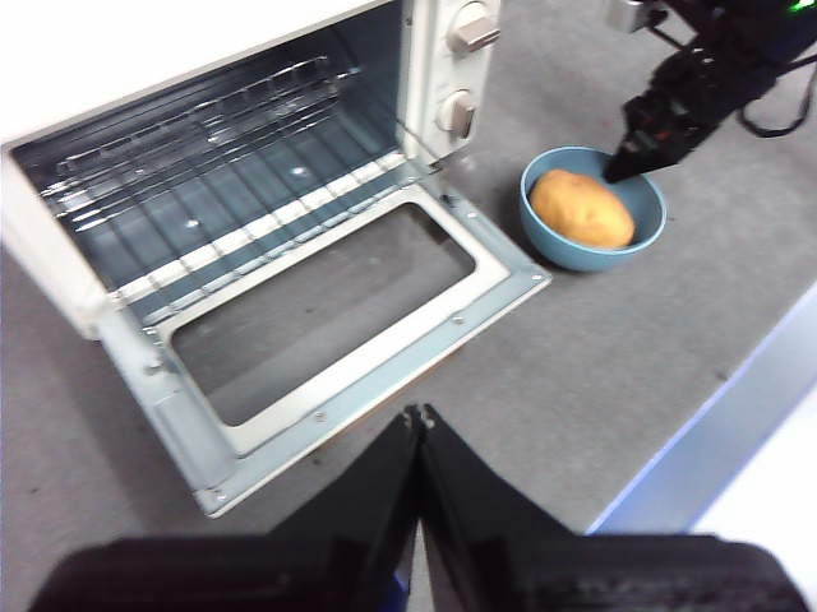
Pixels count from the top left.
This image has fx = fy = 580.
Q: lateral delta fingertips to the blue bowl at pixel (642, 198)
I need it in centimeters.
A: Probably 19.0 centimeters to the right.
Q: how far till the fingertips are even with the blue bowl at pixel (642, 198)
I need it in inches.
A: Approximately 15.4 inches.
